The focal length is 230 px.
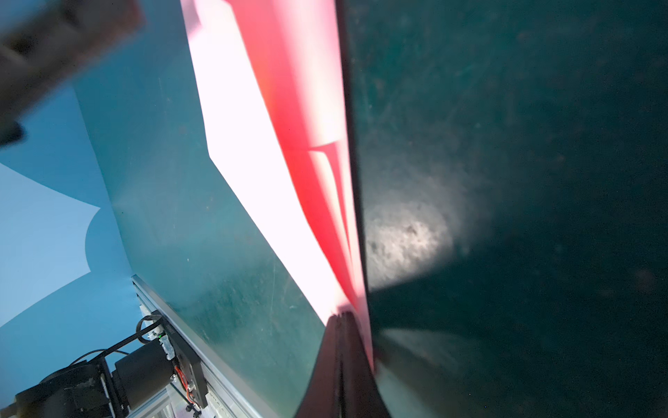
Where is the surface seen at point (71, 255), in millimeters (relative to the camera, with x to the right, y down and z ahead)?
(-539, 89, 497)

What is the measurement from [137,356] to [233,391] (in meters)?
0.20

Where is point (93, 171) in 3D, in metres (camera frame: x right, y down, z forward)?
(-0.509, -0.076, 0.500)

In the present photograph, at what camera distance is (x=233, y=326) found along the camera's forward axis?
0.19m

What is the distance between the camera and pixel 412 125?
0.203 feet

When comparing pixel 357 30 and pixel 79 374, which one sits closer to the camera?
pixel 357 30

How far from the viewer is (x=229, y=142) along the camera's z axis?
0.12 metres

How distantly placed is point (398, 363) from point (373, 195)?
0.193 ft

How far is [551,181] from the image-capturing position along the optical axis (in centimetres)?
4.7

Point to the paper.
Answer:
(253,144)

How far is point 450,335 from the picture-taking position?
0.07m

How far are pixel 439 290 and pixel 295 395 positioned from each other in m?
0.13

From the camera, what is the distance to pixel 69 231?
0.49 m

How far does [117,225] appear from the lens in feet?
1.76

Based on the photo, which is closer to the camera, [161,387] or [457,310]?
[457,310]

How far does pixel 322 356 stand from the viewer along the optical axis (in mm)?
74

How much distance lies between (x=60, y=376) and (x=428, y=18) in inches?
18.52

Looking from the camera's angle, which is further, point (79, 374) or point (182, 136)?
point (79, 374)
